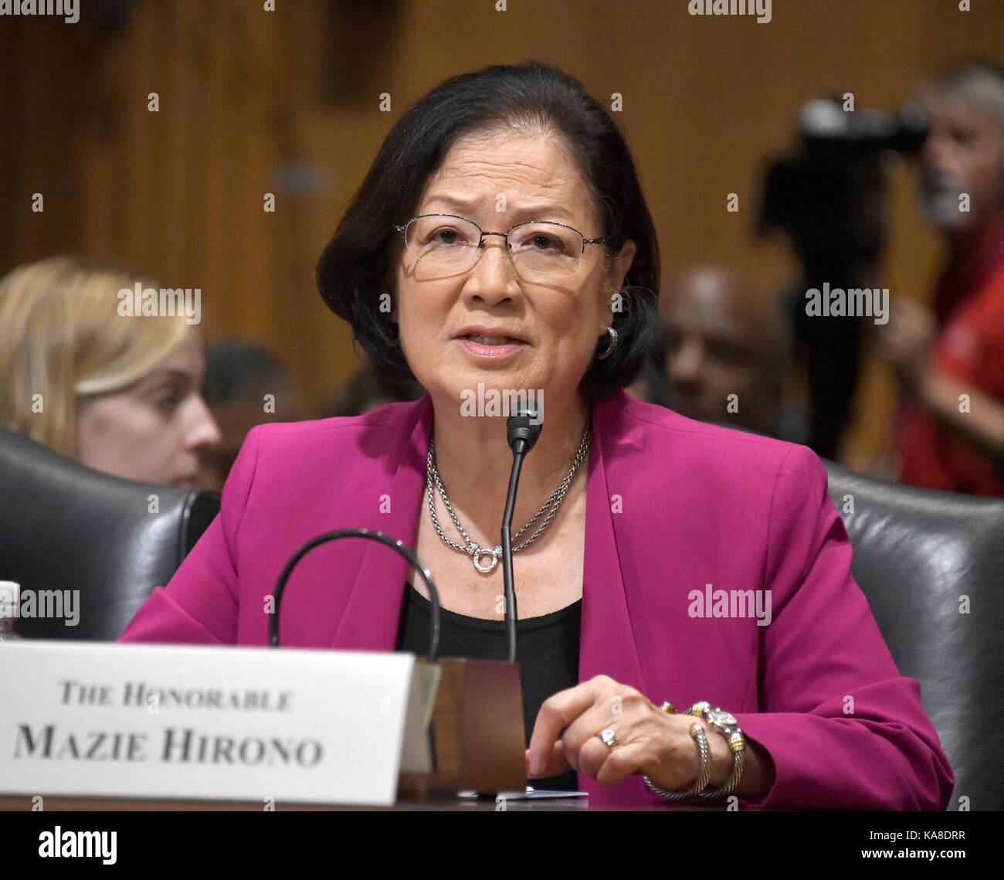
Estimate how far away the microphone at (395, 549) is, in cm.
265.5
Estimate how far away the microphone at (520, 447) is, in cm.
283.2
